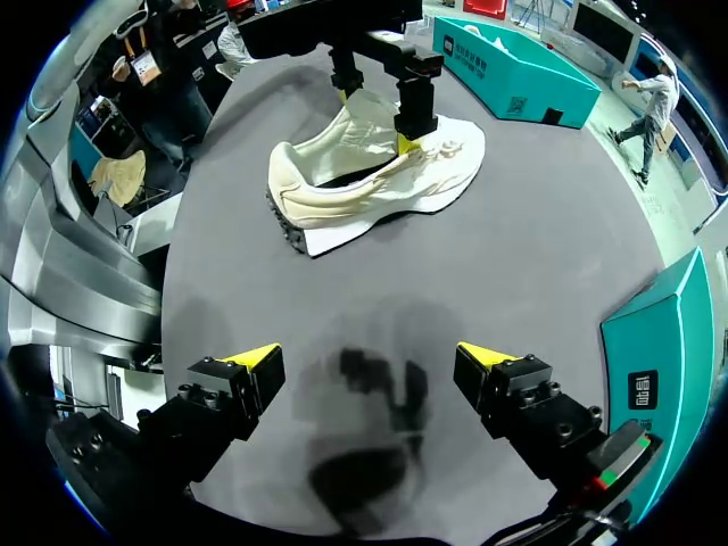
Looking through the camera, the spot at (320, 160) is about 25 centimeters away.
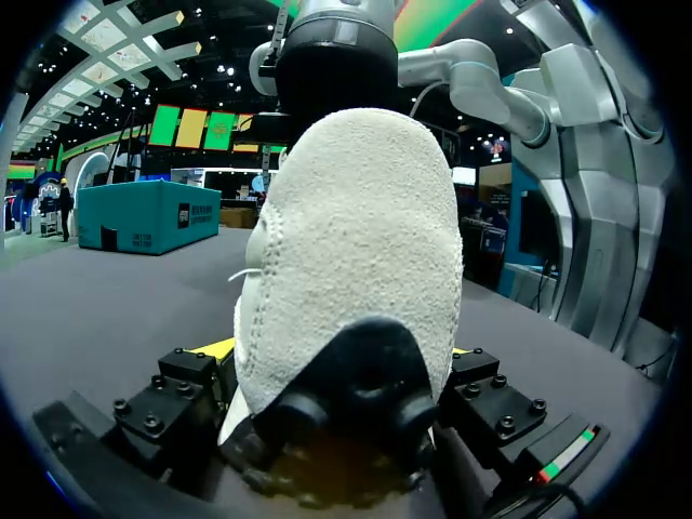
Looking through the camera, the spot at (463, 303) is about 28 centimeters away.
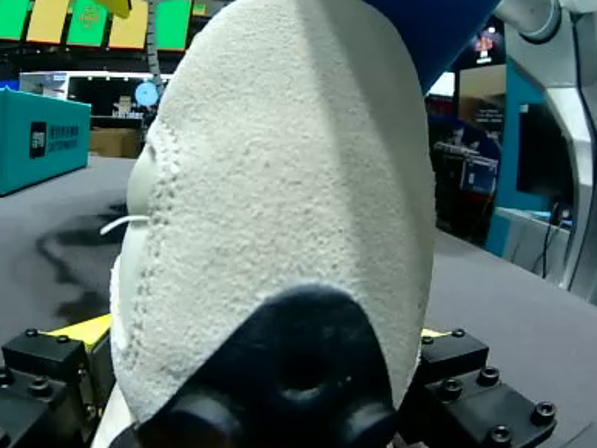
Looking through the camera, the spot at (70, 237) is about 23 centimeters away.
